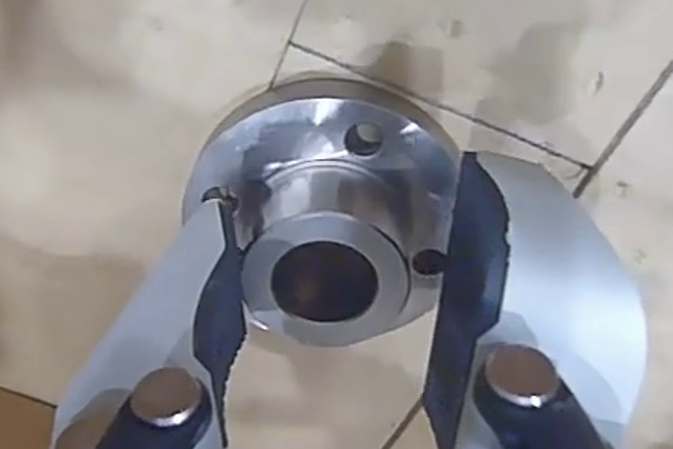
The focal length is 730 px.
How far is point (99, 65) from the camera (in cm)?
13.0
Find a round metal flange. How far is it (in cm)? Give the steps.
Position in the image: (337, 178)
Edge pixels: (297, 339), (337, 77)
Size in the image = √((337 - 297)² + (339 - 77)²) = 265 px
Real size ≈ 4.7 cm
Depth = focal length × real size / size in the image = 730 × 4.7 / 265 = 12.9 cm
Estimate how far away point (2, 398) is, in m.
0.175
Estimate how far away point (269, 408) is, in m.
0.174
